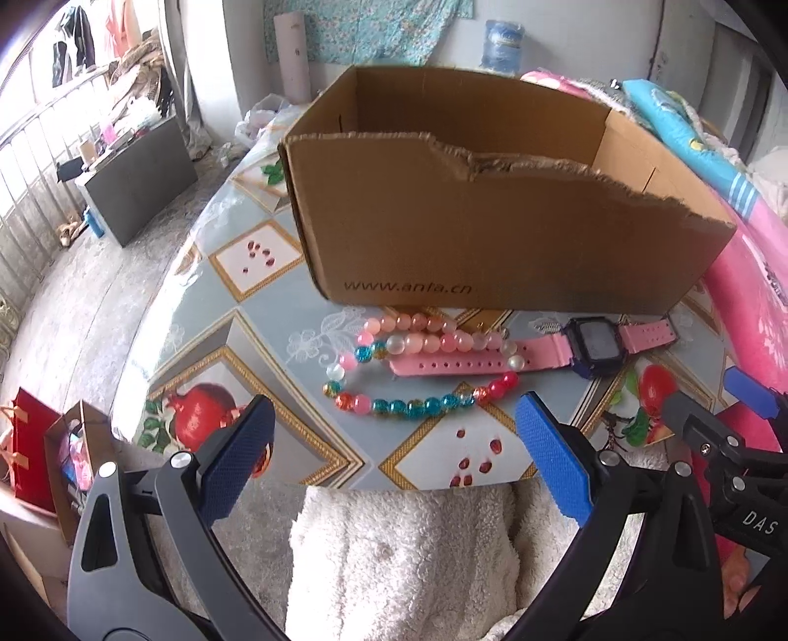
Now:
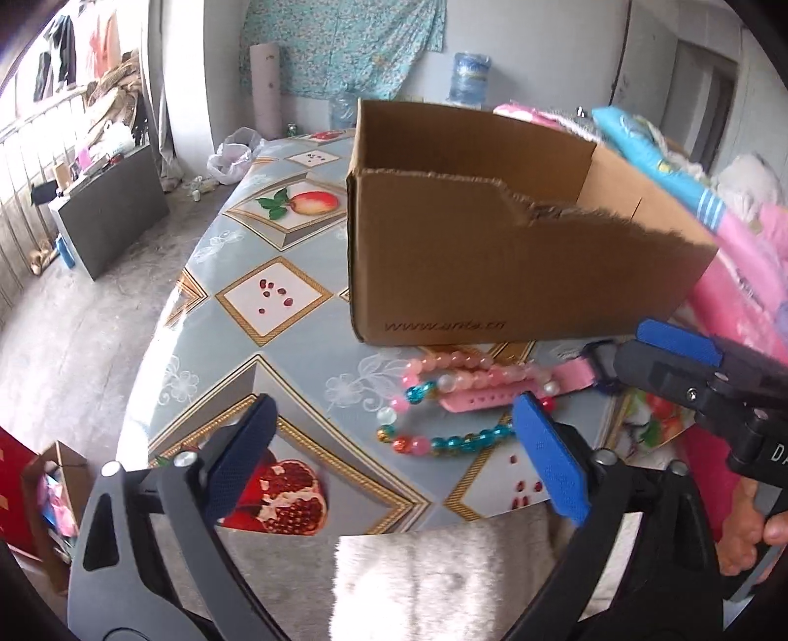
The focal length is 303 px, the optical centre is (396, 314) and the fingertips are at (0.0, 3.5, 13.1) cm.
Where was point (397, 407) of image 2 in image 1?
[346, 365]
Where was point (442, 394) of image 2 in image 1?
[389, 355]
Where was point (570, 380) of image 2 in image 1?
[543, 356]
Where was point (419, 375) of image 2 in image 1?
[376, 335]
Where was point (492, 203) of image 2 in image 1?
[425, 158]
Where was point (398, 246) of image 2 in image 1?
[338, 206]
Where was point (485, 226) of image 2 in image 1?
[423, 183]
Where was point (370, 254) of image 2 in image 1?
[312, 214]
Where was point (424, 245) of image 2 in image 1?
[364, 205]
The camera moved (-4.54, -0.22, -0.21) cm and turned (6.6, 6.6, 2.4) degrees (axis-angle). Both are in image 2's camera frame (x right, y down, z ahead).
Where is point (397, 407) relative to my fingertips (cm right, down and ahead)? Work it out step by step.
Match in image 1: (346, 365)
Lens distortion: small
With the camera's turn undone = (346, 365) rotated by (-6.6, -6.6, -2.4) degrees = (310, 407)
Disparity in x = 310 - 397 = -87 px
Pixels from centre = 310 - 396 = -86 px
Depth = (focal length * move right - pixels from centre * move ahead) / disparity = (303 * (-4.54) - (-86) * (-0.21)) / (-87) = (-1375.62 - 18.06) / (-87) = -1393.68 / (-87) = 16.0 cm
Right of the camera: about 0.1 cm
Down from the camera: about 5.1 cm
From the fingertips = (right, down, depth) - fingertips = (0.1, 5.1, 16.0) - (0.0, 3.5, 13.1) = (0.1, 1.6, 2.9) cm
Between the fingers? no
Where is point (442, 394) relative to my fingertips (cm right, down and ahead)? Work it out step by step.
Match in image 1: (389, 355)
Lens distortion: small
With the camera's turn undone = (389, 355) rotated by (-6.6, -6.6, -2.4) degrees = (356, 393)
Disparity in x = 356 - 442 = -86 px
Pixels from centre = 356 - 396 = -40 px
Depth = (focal length * move right - pixels from centre * move ahead) / disparity = (303 * (-4.54) - (-40) * (-0.21)) / (-86) = (-1375.62 - 8.4) / (-86) = -1384.02 / (-86) = 16.1 cm
Right of the camera = (x - centre x) * depth / focal length = (442 - 396) * 16.1 / 303 = 2.4 cm
Down from the camera = (y - centre y) * depth / focal length = (394 - 314) * 16.1 / 303 = 4.3 cm
From the fingertips = (right, down, depth) - fingertips = (2.4, 4.3, 16.1) - (0.0, 3.5, 13.1) = (2.4, 0.8, 3.0) cm
Between the fingers? no
